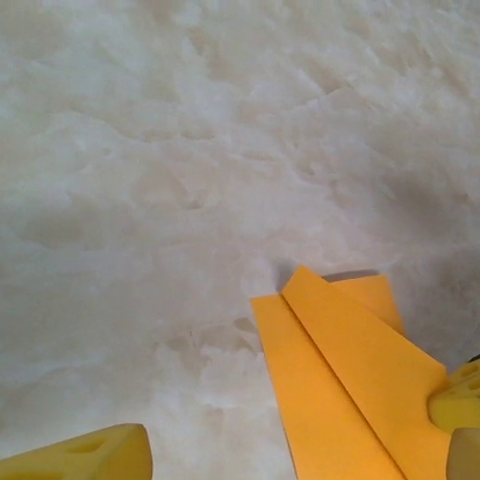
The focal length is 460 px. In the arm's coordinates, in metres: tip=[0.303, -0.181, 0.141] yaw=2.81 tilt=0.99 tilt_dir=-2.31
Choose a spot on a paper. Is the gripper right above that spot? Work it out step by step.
Paper: pixel (343, 461)
Going straight down, the gripper lands at: (142, 466)
Offset right in the picture ≈ 0.104 m
Offset up in the picture ≈ 0.005 m
Picture right, in the arm's axes = (cos(yaw), sin(yaw)) = (cos(2.81), sin(2.81)) = (-0.946, 0.326)
Picture up, in the arm's axes = (-sin(yaw), cos(yaw)) = (-0.326, -0.946)
Move = offset right * picture right + offset up * picture up = 0.104 * (-0.946, 0.326) + 0.005 * (-0.326, -0.946) = (-0.100, 0.029) m
Target = tip + move = (0.303, -0.181) + (-0.100, 0.029) = (0.203, -0.152) m
Distance to move = sqrt((-0.100)^2 + 0.029^2) = 0.104 m
Lined up (within 0.02 m)? 0.104 >= 0.02, so no
